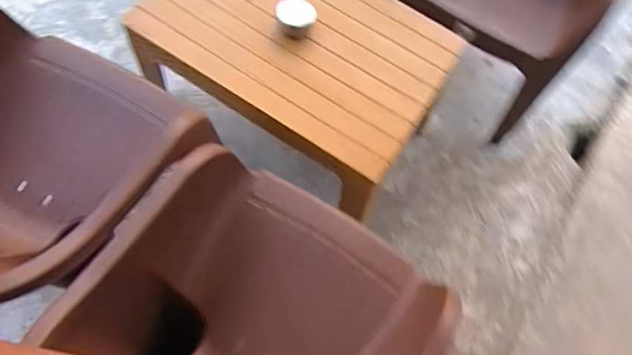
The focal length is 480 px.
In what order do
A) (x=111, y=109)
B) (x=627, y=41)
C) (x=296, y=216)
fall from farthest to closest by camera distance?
(x=627, y=41) > (x=111, y=109) > (x=296, y=216)

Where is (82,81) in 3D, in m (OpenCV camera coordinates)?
(-0.514, -0.214, 1.091)

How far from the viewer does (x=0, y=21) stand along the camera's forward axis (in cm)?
105.7

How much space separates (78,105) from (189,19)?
12.48 inches

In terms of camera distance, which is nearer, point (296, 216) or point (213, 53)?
point (296, 216)

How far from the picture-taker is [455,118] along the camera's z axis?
160.4 cm

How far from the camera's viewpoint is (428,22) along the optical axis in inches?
46.36

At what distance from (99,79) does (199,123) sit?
1.140 feet

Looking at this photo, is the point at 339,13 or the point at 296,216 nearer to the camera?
the point at 296,216

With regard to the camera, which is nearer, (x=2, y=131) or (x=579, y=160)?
(x=2, y=131)

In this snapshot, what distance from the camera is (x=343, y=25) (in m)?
1.16

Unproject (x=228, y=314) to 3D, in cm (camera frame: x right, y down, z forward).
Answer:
(-16.6, 26.1, 93.4)

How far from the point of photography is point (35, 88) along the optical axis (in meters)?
1.07

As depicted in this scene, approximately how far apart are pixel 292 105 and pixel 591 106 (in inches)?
46.55

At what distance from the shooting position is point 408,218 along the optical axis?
1419mm

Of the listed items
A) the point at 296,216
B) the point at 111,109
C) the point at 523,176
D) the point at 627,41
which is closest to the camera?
the point at 296,216

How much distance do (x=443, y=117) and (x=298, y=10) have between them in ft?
2.29

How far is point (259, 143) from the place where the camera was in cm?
149.6

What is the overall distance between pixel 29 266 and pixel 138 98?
1.604ft

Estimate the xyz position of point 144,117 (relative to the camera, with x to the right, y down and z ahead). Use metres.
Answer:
(-0.382, -0.136, 1.094)

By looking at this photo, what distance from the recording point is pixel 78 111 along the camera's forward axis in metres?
1.09

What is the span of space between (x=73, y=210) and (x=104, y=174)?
0.10 m

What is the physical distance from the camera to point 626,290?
1364mm
